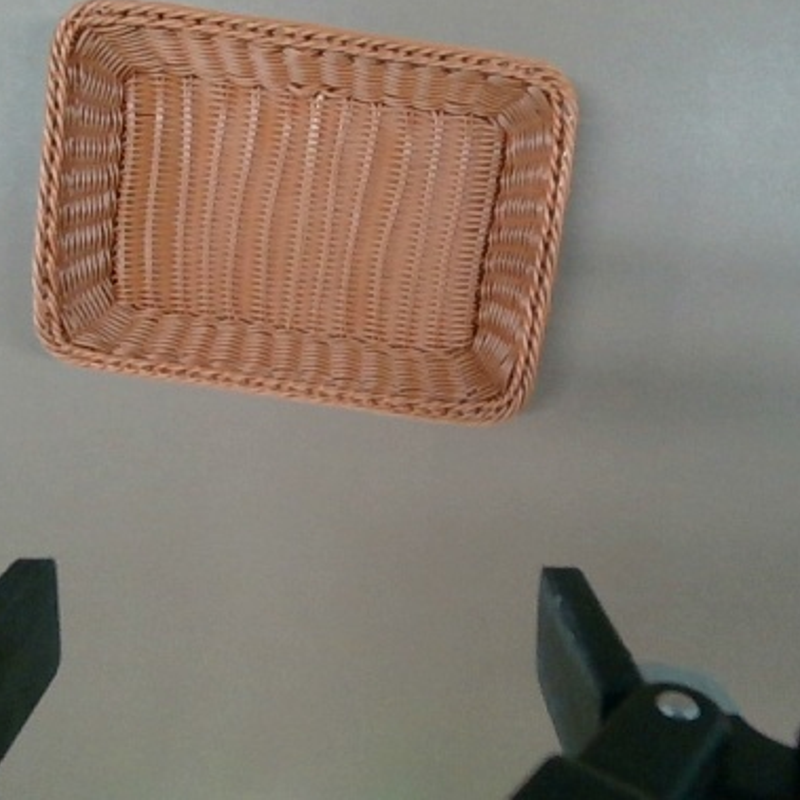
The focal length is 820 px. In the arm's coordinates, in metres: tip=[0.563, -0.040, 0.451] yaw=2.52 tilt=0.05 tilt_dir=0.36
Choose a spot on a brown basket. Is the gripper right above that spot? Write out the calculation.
Brown basket: pixel (305, 30)
Spot straight below the gripper: (352, 310)
Offset right in the image: about -0.025 m
Offset up in the image: about 0.190 m
Image right, in the arm's axes = (cos(yaw), sin(yaw)) = (cos(2.52), sin(2.52)) = (-0.813, 0.582)
Image up, in the arm's axes = (-sin(yaw), cos(yaw)) = (-0.582, -0.813)
Move = offset right * image right + offset up * image up = -0.025 * (-0.813, 0.582) + 0.190 * (-0.582, -0.813) = (-0.090, -0.169) m
Goal = tip + move = (0.563, -0.040) + (-0.090, -0.169) = (0.473, -0.209) m
Length of the move = sqrt((-0.090)^2 + (-0.169)^2) = 0.191 m
Lined up (within 0.02 m)? 0.191 >= 0.02, so no
